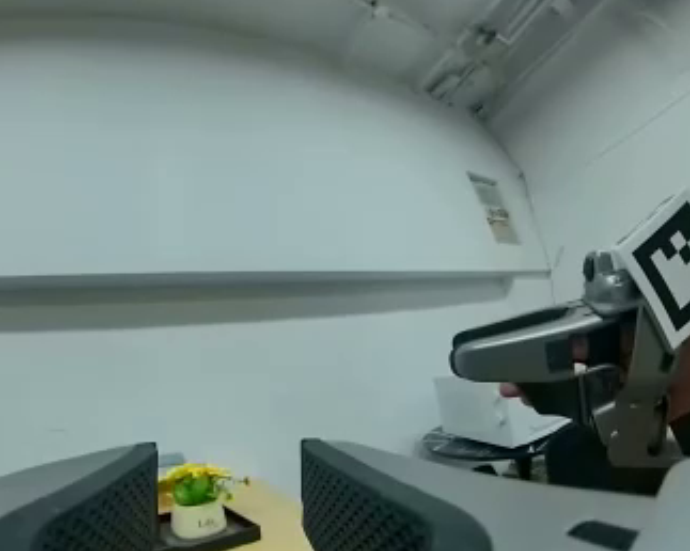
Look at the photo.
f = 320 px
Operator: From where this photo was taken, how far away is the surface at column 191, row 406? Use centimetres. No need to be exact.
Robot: 99 cm
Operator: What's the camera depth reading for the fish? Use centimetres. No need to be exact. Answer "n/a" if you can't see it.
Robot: n/a
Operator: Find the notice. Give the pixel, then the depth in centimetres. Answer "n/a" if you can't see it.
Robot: column 490, row 206, 247 cm
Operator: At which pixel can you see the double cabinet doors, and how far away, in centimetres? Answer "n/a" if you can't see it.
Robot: n/a
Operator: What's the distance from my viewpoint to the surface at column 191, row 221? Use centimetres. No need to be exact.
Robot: 108 cm
